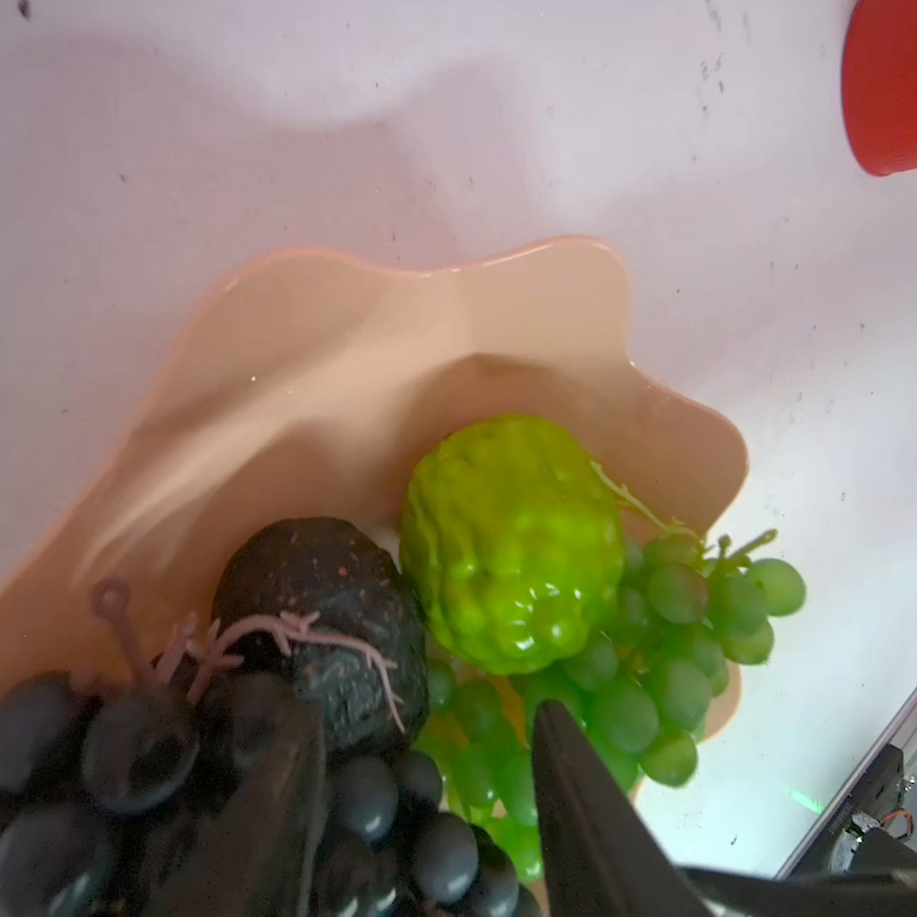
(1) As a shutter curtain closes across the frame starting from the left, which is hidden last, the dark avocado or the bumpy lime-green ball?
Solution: the bumpy lime-green ball
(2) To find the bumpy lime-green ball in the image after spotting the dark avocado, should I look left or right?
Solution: right
